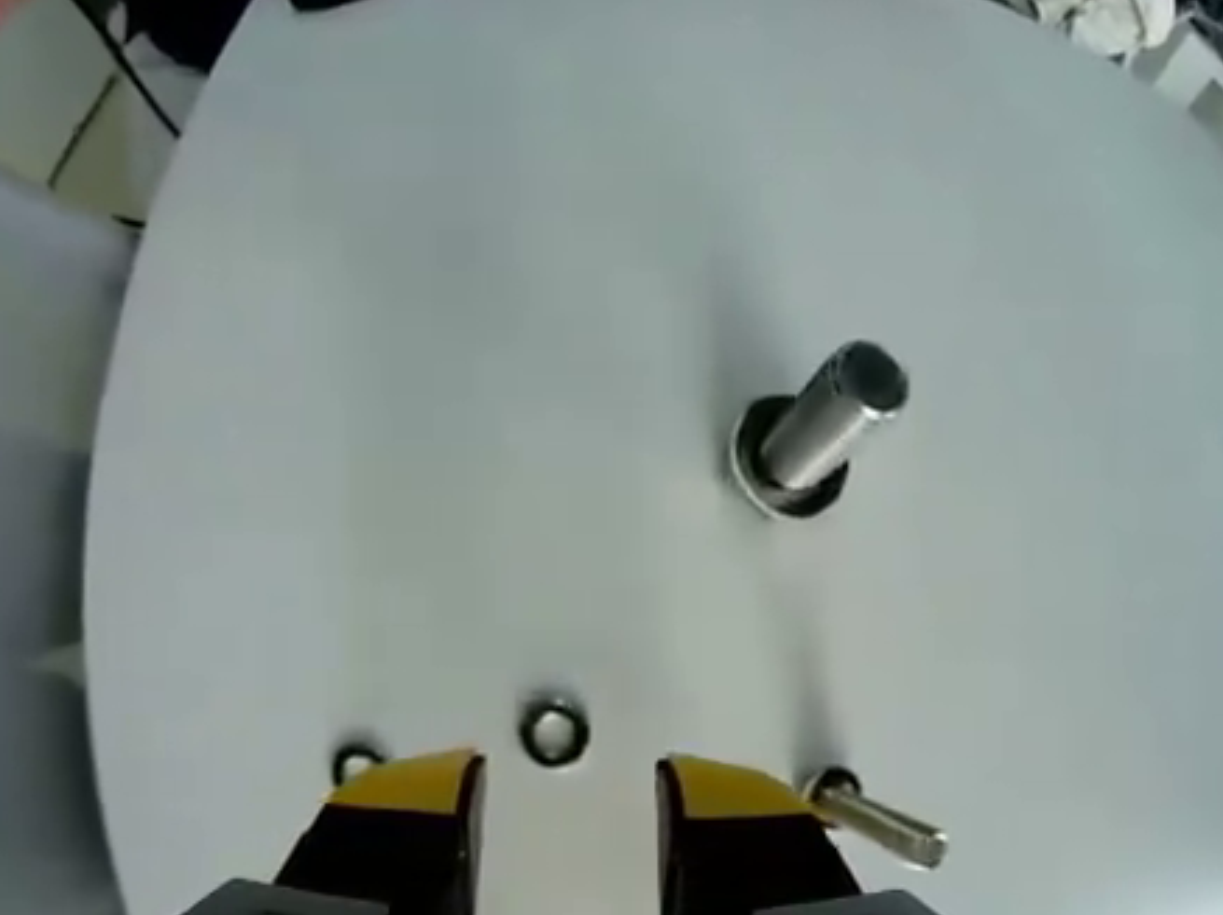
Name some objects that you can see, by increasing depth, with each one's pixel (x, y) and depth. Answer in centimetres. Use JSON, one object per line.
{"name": "large metal bolt", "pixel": [838, 796], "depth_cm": 12.9}
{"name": "large metal bolt", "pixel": [790, 457], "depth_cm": 13.6}
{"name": "small metal ring", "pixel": [538, 712], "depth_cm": 15.3}

